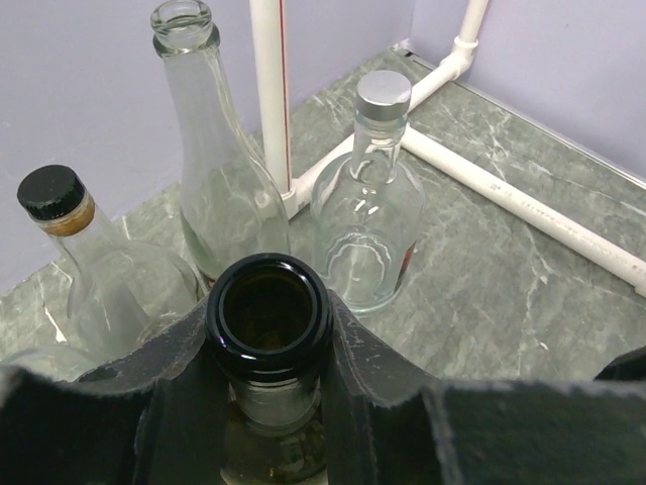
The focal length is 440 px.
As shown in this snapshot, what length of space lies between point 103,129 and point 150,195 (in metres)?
0.111

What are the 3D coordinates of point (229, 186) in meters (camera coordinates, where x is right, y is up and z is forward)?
(-0.062, 0.037, 0.284)

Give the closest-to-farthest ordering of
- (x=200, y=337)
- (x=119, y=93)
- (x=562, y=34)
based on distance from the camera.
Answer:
(x=200, y=337)
(x=119, y=93)
(x=562, y=34)

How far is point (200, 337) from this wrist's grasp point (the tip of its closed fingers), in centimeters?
5.4

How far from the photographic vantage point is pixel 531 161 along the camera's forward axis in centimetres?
55.9

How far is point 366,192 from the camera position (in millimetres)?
323

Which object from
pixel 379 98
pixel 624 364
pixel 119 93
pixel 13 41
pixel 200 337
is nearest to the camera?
pixel 200 337

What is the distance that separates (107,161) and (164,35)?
0.977 feet

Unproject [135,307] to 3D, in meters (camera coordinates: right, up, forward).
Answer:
(-0.124, -0.043, 0.282)

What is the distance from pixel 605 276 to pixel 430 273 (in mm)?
180

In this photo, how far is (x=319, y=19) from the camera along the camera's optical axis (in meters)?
0.554

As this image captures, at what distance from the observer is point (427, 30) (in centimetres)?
68.8

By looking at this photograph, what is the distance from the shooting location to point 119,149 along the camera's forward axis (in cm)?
45.4

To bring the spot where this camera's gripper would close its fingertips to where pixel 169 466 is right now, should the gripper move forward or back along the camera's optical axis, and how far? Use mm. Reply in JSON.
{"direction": "back", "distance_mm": 82}

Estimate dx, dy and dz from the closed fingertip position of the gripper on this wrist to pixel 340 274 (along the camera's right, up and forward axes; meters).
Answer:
(0.030, -0.010, 0.238)

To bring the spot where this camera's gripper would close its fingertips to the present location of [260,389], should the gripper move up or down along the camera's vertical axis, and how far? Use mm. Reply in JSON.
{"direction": "down", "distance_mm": 19}

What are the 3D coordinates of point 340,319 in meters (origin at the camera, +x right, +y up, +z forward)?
(0.004, -0.019, 0.110)

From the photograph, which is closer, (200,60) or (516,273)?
(200,60)

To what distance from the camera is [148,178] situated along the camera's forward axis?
1.659 feet

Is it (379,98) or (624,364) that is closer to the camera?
(624,364)

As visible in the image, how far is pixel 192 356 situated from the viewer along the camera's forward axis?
0.085m

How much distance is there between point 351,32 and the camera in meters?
0.616

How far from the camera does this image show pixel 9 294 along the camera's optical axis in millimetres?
446

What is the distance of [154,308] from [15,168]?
22.1cm

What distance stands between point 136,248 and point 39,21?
210 mm

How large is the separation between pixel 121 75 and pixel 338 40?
12.38 inches

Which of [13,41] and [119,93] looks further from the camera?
[119,93]
